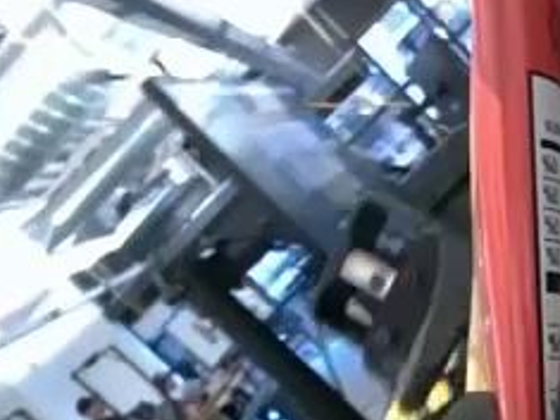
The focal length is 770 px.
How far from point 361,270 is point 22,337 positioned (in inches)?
212.71

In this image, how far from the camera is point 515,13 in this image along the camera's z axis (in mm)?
94

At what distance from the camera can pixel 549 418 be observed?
8.4 centimetres

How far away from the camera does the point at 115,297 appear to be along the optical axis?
18.432 ft

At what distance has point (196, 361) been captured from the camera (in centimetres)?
555.1

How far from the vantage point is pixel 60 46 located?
464.7 cm

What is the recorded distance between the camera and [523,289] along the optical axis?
0.086 metres

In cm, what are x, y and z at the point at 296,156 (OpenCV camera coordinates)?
(2.7, -7.0, 107.4)

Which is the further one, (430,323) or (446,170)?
(446,170)

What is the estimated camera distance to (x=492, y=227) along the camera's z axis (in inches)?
3.55

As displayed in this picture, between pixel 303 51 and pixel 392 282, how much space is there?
176.77 inches

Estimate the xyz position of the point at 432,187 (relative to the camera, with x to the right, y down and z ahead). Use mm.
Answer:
(70, -11, 350)

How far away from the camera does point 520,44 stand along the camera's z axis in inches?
3.65

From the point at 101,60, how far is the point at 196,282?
150.27 inches

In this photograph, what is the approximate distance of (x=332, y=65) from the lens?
4.652 meters

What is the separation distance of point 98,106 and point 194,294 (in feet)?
13.814

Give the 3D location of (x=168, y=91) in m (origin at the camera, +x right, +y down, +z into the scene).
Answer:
(-0.112, -0.122, 0.886)

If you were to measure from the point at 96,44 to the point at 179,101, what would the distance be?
389.8 cm

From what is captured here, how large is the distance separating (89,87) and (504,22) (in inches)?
192.91
